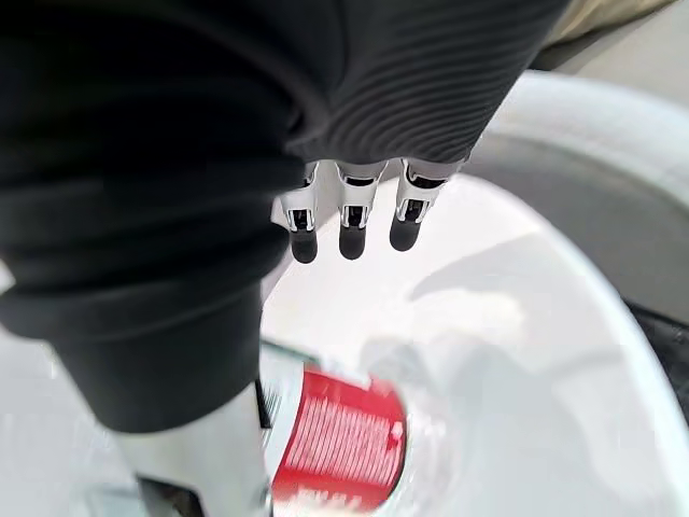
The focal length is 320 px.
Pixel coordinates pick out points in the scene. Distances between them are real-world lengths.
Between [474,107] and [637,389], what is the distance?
155 millimetres

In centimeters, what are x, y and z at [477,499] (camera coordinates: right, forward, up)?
(6.8, 15.5, -10.9)

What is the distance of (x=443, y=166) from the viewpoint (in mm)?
85

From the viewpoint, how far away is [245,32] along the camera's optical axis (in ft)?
0.126

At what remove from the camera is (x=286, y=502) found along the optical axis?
135mm

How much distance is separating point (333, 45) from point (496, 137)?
23.5 centimetres

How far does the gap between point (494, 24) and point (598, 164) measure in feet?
0.700

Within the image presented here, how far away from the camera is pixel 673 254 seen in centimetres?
20.7

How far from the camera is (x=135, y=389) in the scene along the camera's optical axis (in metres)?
0.054

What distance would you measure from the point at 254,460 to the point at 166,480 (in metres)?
0.018

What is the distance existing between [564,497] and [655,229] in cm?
17.6

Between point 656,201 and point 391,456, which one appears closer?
point 391,456

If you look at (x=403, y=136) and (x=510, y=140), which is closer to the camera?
(x=403, y=136)

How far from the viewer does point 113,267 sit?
0.045 meters

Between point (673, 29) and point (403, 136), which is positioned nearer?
point (403, 136)

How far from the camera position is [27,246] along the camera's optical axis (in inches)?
1.66

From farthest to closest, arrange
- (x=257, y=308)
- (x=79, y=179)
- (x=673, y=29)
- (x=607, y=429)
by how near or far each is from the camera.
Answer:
(x=673, y=29) > (x=607, y=429) > (x=257, y=308) > (x=79, y=179)

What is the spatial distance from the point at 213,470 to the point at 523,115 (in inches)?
10.70

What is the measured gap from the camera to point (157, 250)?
4.6 cm

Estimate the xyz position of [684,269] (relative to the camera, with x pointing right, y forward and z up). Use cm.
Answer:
(22.8, 20.9, 0.2)

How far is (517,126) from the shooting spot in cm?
22.9

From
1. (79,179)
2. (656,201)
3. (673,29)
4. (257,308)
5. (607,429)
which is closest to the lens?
(79,179)

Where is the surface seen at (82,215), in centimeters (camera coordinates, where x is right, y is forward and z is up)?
(-3.2, 4.1, 0.7)
